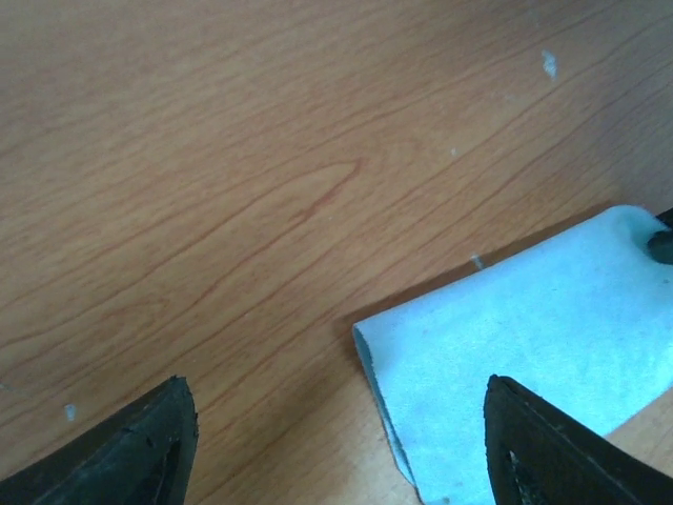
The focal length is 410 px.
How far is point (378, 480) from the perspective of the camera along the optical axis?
122 millimetres

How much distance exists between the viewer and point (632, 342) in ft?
0.506

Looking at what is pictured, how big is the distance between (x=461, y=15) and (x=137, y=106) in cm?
12.6

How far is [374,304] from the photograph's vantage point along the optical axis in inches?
5.16

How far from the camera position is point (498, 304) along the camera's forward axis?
5.46 inches

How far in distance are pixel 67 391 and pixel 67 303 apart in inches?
0.89

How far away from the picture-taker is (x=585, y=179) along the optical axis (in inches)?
6.44

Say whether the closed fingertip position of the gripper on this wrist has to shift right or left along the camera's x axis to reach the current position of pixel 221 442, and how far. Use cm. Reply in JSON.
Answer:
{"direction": "left", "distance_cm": 3.2}

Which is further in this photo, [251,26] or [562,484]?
[251,26]

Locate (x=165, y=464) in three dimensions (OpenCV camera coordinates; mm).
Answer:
(-34, 42, 82)

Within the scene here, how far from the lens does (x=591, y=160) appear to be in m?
0.166

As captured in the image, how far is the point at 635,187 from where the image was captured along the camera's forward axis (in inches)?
6.70

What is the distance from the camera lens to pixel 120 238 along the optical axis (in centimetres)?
11.4

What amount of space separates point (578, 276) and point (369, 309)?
0.083 meters

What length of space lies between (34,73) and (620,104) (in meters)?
0.218

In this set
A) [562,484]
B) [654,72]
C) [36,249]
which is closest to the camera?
[562,484]

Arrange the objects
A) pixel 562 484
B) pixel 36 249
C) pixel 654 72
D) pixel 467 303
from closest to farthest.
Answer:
pixel 562 484
pixel 36 249
pixel 467 303
pixel 654 72

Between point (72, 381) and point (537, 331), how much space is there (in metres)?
0.144

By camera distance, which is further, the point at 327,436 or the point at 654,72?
the point at 654,72

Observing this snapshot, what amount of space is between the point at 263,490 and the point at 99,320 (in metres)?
0.065

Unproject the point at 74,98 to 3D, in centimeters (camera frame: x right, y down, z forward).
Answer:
(-7.5, -4.5, 11.7)

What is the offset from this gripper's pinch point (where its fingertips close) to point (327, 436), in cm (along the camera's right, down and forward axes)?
(-0.3, 1.9, 2.5)

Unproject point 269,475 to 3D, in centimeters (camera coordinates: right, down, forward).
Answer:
(-1.8, 6.2, 11.4)

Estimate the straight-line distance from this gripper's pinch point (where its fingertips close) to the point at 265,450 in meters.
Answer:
0.035

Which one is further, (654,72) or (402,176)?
(654,72)

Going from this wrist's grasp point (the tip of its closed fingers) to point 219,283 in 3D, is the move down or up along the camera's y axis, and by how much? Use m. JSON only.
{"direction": "up", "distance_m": 0.026}

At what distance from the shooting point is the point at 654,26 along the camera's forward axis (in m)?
0.190
